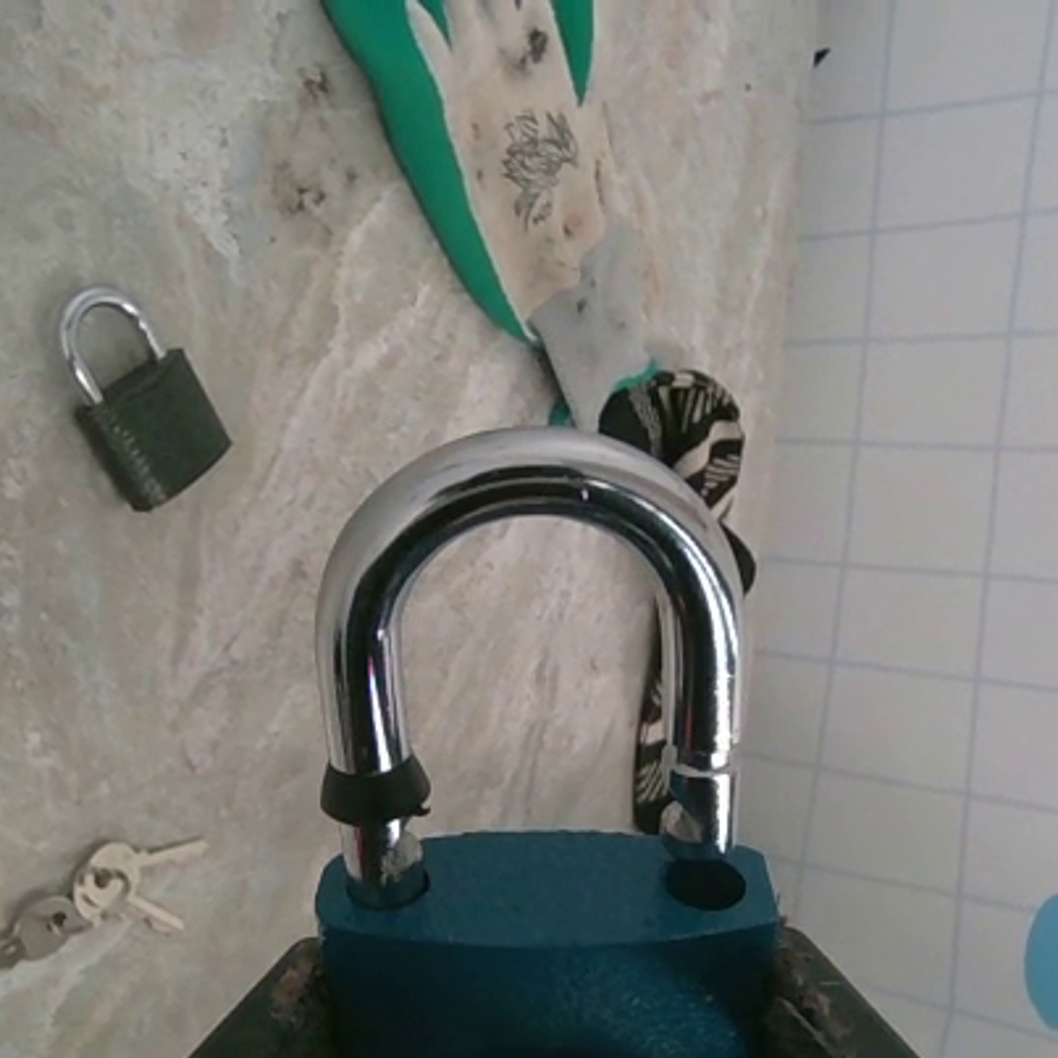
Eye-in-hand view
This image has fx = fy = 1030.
- Suppose you skip the key near (48, 920) except when it is nearer the camera than the silver shackle. Do you skip the key near (48, 920)?
- Yes
- From the camera's view, which side of the silver shackle should you push, left or right, to slide it toward the key near (48, 920)?
- Right
- Suppose a cable pulls the silver shackle and the key near (48, 920) toward the lens at the same speed. Does the key near (48, 920) arrive first?
- No
- If you extend the line from the silver shackle through the key near (48, 920) beyond the key near (48, 920), does it keep heading right or left horizontally?
- Left
